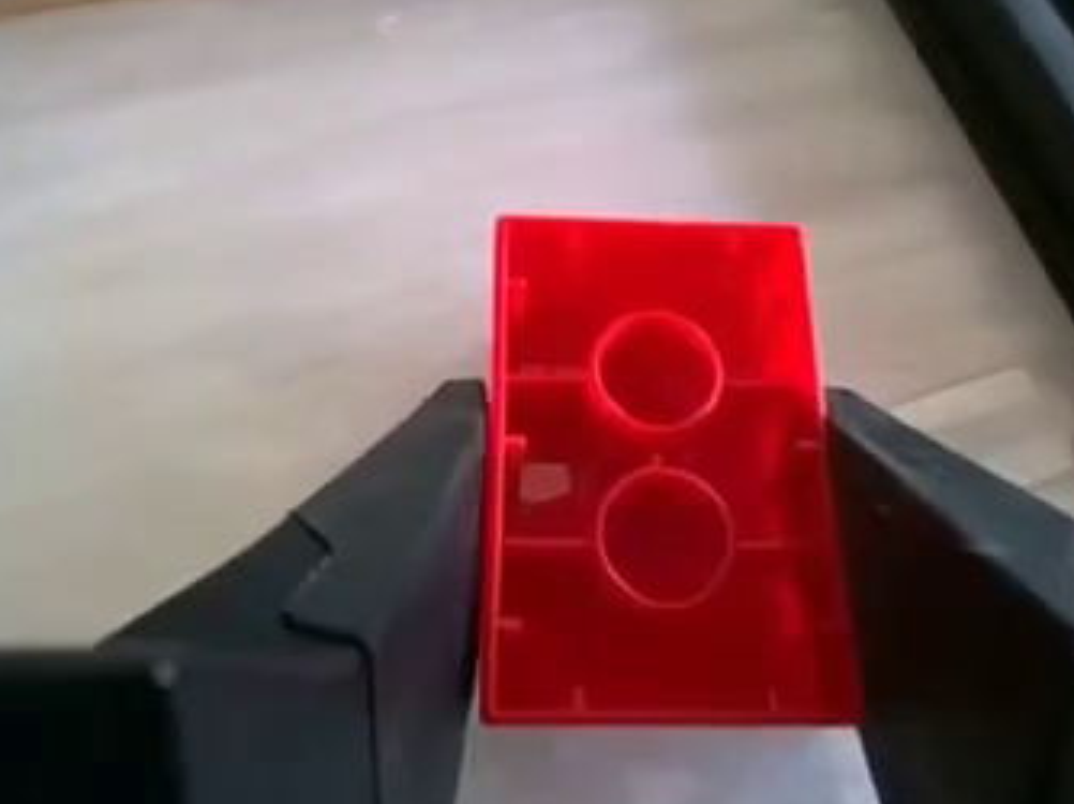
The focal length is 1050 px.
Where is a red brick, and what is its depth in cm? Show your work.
Pixel: (651, 471)
Endpoints: (670, 223), (670, 725)
Size in pixels = 725 - 223 = 502 px
Real size ≈ 4.7 cm
Depth = focal length × real size / size in pixels = 1050 × 4.7 / 502 = 9.8 cm
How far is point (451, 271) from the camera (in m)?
0.128
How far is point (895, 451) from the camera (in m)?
0.088
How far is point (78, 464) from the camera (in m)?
0.113
